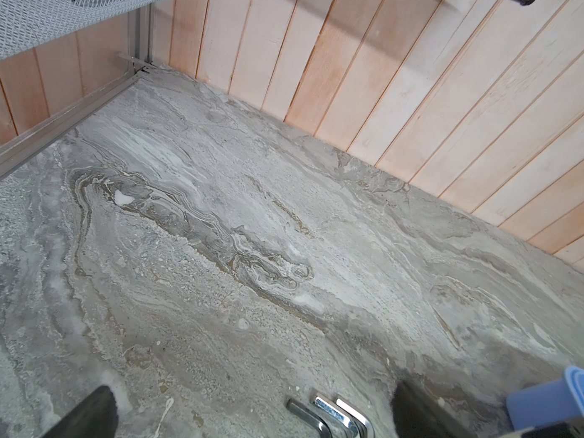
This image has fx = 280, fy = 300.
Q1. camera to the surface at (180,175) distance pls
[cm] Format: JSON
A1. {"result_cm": 34.8}

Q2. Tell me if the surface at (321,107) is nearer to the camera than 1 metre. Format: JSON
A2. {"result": true}

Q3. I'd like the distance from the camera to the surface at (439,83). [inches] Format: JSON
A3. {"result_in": 20.3}

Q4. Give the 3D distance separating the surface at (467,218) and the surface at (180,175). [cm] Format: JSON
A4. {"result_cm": 53.1}

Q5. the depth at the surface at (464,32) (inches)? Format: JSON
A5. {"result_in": 18.7}

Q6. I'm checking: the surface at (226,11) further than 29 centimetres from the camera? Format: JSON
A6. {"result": true}

